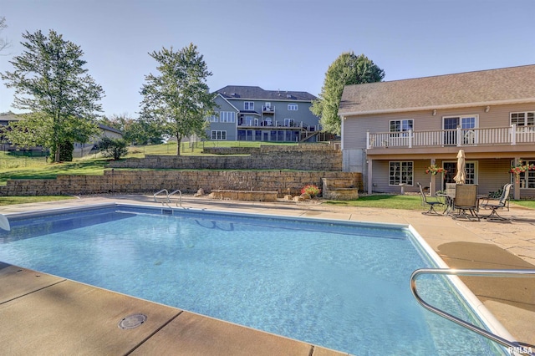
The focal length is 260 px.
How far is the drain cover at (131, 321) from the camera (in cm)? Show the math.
Edges: (118, 326), (147, 316)
Real span: about 29.5 cm
Span in the image = sqrt((147 - 118)^2 + (326 - 316)^2) = 31 px
Depth = focal length * real span / span in the image = 260 * 29.5 / 31 = 247.4 cm
